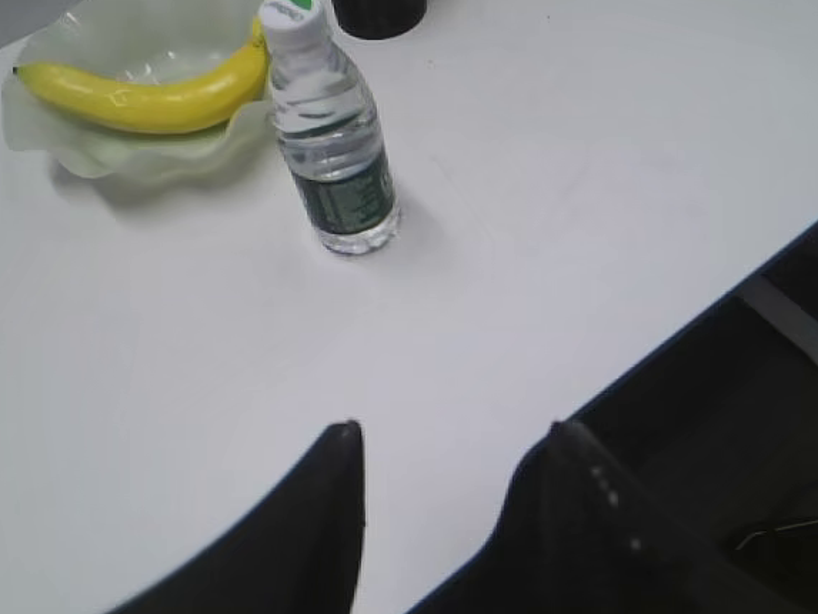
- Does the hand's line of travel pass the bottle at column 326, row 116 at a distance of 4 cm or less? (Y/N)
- N
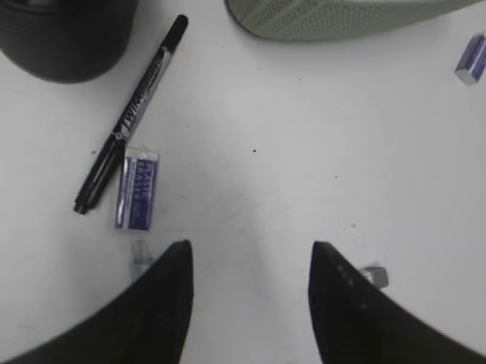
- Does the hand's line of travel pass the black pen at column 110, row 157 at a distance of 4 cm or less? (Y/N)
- N
